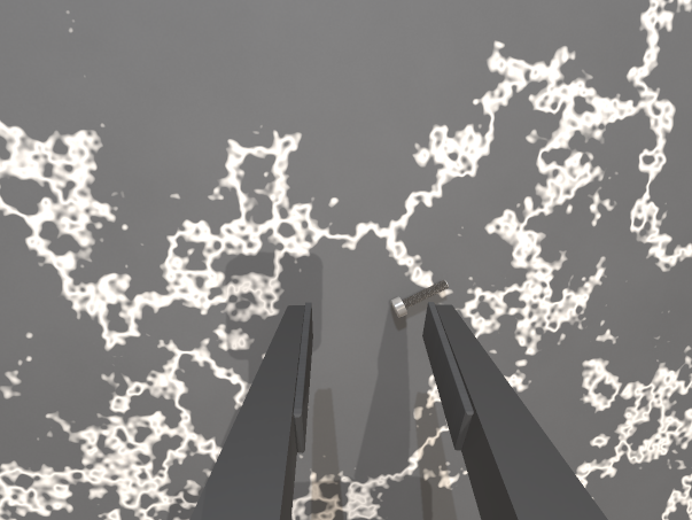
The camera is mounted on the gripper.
> How much distance separates the camera from the bolt seen at x=417, y=297 (metres)?
0.145 m.
> Tell me the distance from the camera to the spot at pixel x=418, y=355. Answer in metres.
0.155 m.
> Could you estimate how far the spot at pixel x=669, y=393 is from the camera (metres)?
0.172 m.
> In terms of depth, which comes first from the camera: the spot at pixel x=504, y=5 or the spot at pixel x=646, y=292?
The spot at pixel x=504, y=5.
> i need the depth for the spot at pixel x=588, y=68
Answer in metres.
0.142 m.
> Estimate the distance from the camera to the spot at pixel x=613, y=96. Answer in metres.
0.145 m.
> How far off is the spot at pixel x=448, y=286 from whoever took this picture (metres)?
0.145 m.
> Roughly how far is the spot at pixel x=588, y=68 from the bolt seen at x=417, y=297 in the actual scene (metres)?
0.109 m.
